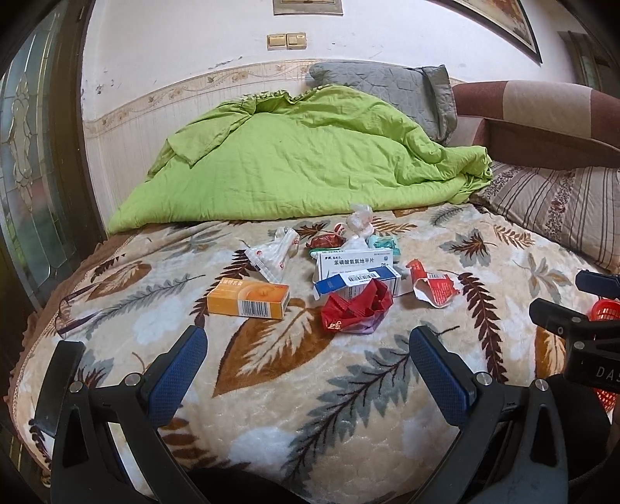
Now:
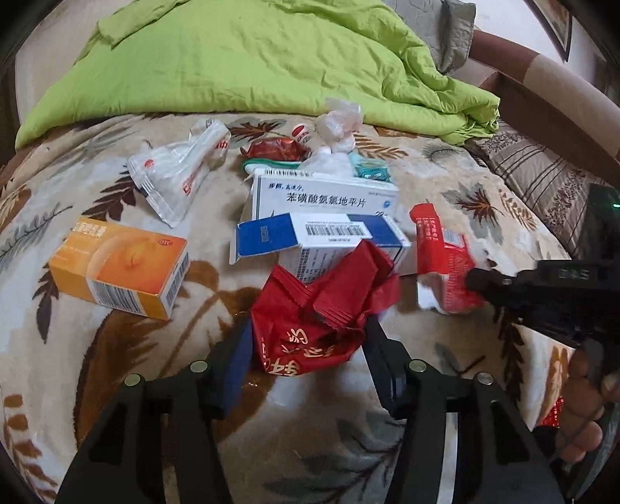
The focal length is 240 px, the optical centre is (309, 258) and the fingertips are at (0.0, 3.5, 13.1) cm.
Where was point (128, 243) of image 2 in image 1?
[258, 287]
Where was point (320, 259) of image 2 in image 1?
[357, 290]
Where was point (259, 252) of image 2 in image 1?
[328, 292]
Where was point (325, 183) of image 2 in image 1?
[351, 253]
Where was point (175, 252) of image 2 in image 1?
[285, 290]
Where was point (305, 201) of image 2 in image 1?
[343, 264]
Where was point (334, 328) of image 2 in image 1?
[357, 316]
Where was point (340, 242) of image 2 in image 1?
[365, 281]
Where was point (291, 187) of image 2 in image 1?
[335, 257]
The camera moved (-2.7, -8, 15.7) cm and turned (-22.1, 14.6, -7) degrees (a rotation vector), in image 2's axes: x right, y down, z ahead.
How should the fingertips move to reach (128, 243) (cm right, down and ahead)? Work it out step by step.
In image 1: (258, 287)
Lens distortion: too large to triangulate
Depth ≈ 11.7 cm
Right of the camera ≈ -11.2 cm
Down from the camera ≈ -0.9 cm
Offset = (right, down, depth) - fingertips = (-11.2, -0.9, 11.7) - (0.0, 3.5, 13.1) = (-11.2, -4.4, -1.4) cm
Between the fingers? no
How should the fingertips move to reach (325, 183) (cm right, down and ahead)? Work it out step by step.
In image 1: (351, 253)
Lens distortion: small
Corrected for the turn = (351, 253) rotated by (22.1, -14.6, 7) degrees = (296, 157)
Shift in x = 296 - 325 = -29 px
Pixels from centre = 296 - 309 = -13 px
Depth = (focal length · move right - pixels from centre · move ahead) / shift = (240 · (-2.7) - (-13) · 15.7) / (-29) = (-648 - (-204.1)) / (-29) = -443.9 / (-29) = 15.3 cm
Right of the camera = (x - centre x) · depth / focal length = (325 - 309) · 15.3 / 240 = 1.0 cm
Down from the camera = (y - centre y) · depth / focal length = (183 - 258) · 15.3 / 240 = -4.8 cm
Offset = (right, down, depth) - fingertips = (1.0, -4.8, 15.3) - (0.0, 3.5, 13.1) = (1.0, -8.3, 2.2) cm
Between the fingers? no
